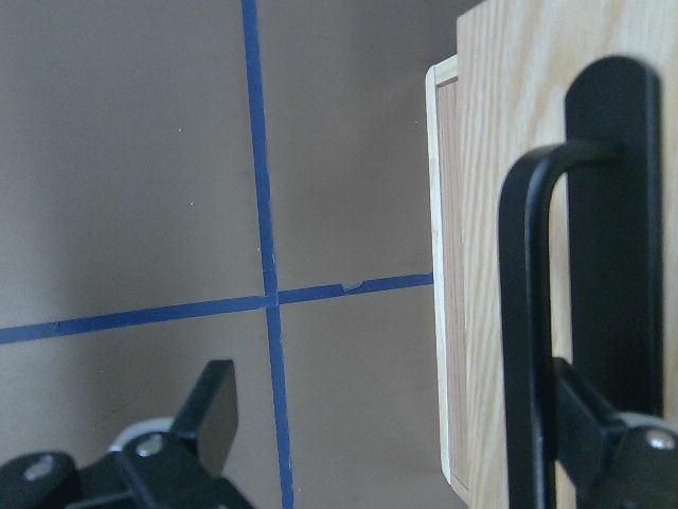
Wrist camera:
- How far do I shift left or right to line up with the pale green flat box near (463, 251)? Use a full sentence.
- There isn't a pale green flat box in this view.
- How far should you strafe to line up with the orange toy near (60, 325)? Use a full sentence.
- No orange toy in view, so I can't say.
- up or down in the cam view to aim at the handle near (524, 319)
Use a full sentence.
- Judging by the wrist camera, the tool tip reaches alignment with the handle near (524, 319) by moving up.
